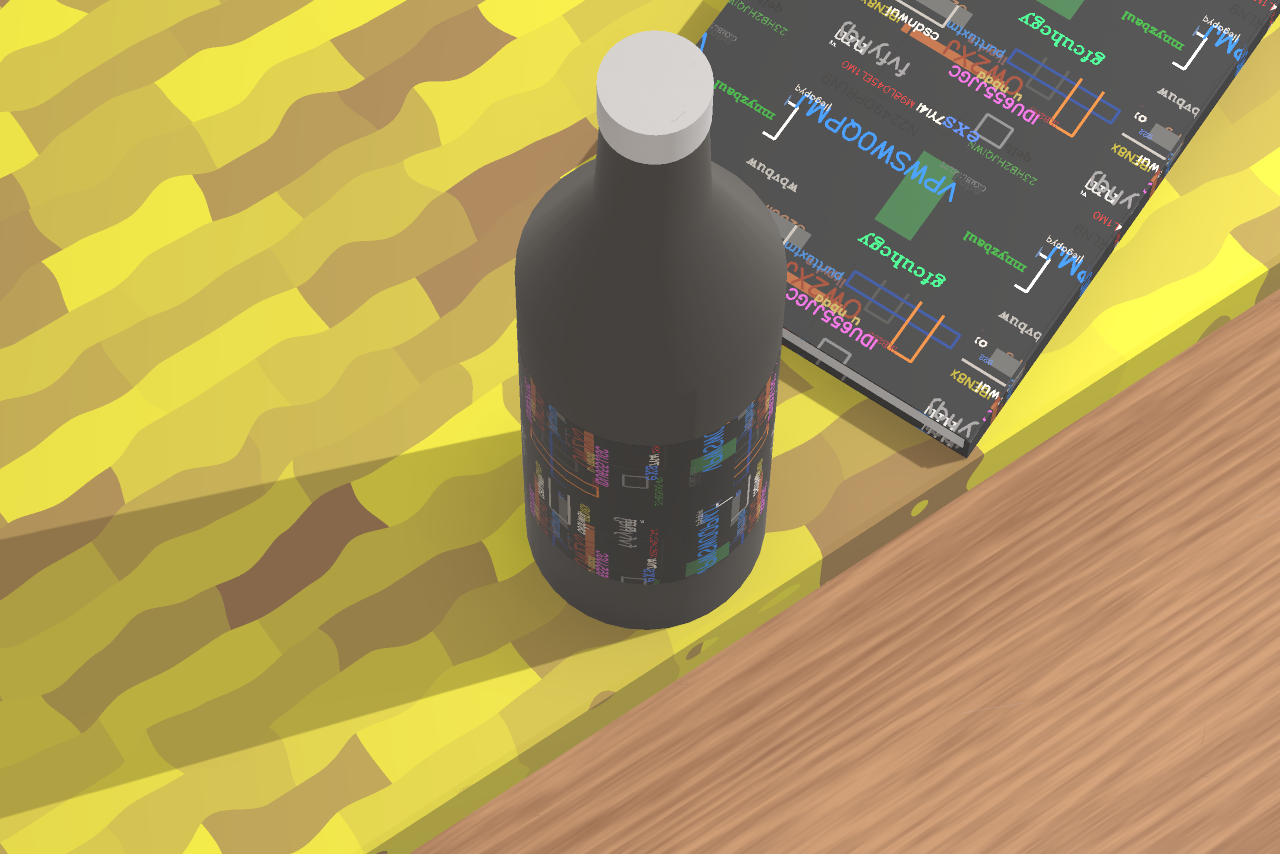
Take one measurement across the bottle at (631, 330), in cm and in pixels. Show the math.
True size ≈ 7.4 cm
Endpoints: (517, 330), (782, 330)
Apparent size = 782 − 517 = 265 px
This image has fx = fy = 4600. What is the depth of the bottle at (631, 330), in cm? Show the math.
Distance = focal length × true size / apparent size = 4600 × 7.4 / 265 = 128.5 cm
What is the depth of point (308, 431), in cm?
146.3
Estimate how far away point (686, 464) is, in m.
1.32
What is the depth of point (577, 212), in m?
1.24
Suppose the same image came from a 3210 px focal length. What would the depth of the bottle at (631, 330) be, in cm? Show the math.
Distance = focal length × true size / apparent size = 3210 × 7.4 / 265 = 89.6 cm
